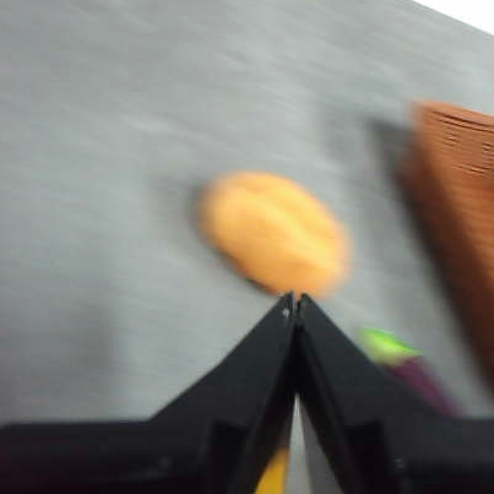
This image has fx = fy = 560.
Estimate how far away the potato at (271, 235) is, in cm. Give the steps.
True span ≈ 6.4 cm
Edge pixels: (242, 273), (308, 191)
Span in pixels = √((308 − 242)² + (273 − 191)²) = 105 px
Depth = focal length × true span ÷ span in pixels = 560 × 6.4 ÷ 105 = 34.1 cm
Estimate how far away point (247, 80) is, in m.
0.487
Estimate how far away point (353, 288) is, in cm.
38.5
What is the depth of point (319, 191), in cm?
43.7
